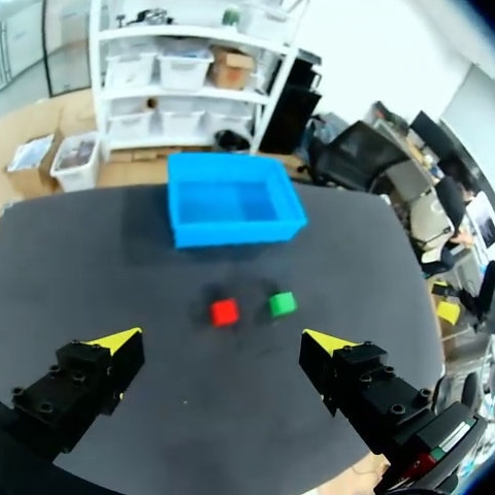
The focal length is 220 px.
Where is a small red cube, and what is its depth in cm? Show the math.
Position in the image: (225, 314)
Edges: (212, 315), (237, 310)
Span in pixels = sqrt((237 - 212)^2 + (315 - 310)^2) = 25 px
Real span ≈ 3.7 cm
Distance from the camera = focal length * real span / span in pixels = 220 * 3.7 / 25 = 32.6 cm
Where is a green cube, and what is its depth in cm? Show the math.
Position in the image: (282, 303)
Edges: (270, 308), (294, 300)
Span in pixels = sqrt((294 - 270)^2 + (308 - 300)^2) = 25 px
Real span ≈ 4.0 cm
Distance from the camera = focal length * real span / span in pixels = 220 * 4.0 / 25 = 35.2 cm
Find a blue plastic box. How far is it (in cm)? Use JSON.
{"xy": [229, 198], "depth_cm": 43.5}
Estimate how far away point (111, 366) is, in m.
0.078
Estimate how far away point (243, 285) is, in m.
0.358
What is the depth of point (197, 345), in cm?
29.7
